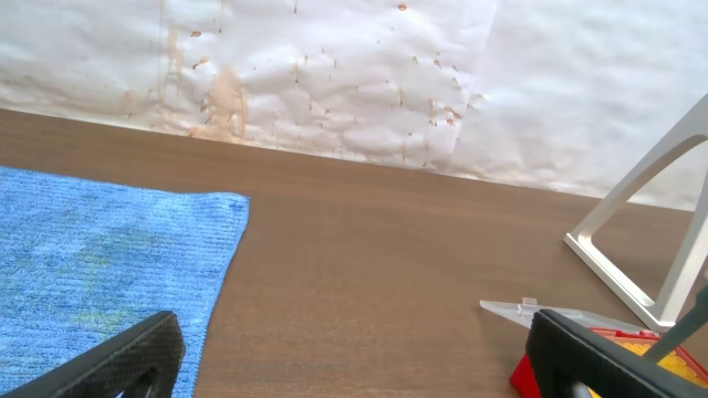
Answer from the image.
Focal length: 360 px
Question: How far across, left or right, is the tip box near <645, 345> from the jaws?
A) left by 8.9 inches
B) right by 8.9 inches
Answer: B) right by 8.9 inches

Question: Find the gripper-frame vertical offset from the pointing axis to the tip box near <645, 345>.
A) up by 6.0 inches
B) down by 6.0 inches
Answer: B) down by 6.0 inches

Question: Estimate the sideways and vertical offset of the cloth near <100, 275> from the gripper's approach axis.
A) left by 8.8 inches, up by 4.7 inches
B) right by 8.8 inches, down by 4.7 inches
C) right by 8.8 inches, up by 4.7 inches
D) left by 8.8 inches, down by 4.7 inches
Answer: D) left by 8.8 inches, down by 4.7 inches

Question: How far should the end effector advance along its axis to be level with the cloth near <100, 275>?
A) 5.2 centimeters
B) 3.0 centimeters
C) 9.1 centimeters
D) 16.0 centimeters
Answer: D) 16.0 centimeters

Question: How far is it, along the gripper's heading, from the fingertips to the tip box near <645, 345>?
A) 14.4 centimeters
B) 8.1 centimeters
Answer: A) 14.4 centimeters

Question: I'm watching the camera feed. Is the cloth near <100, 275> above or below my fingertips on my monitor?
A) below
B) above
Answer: B) above

